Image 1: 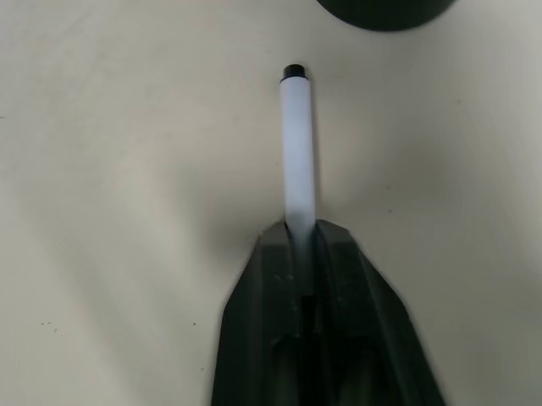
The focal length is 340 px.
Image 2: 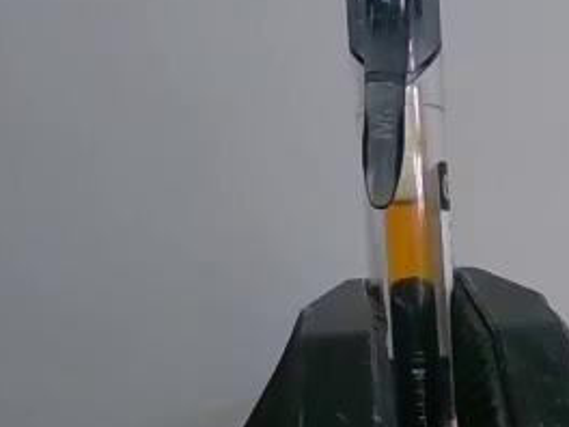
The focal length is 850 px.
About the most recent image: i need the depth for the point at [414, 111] approximately 101 millimeters
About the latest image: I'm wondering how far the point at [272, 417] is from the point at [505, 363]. approximately 20 millimeters
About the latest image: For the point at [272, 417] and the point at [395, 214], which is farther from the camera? the point at [395, 214]
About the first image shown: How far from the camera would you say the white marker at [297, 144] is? approximately 102 millimeters
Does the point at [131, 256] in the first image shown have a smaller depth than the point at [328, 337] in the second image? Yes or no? no
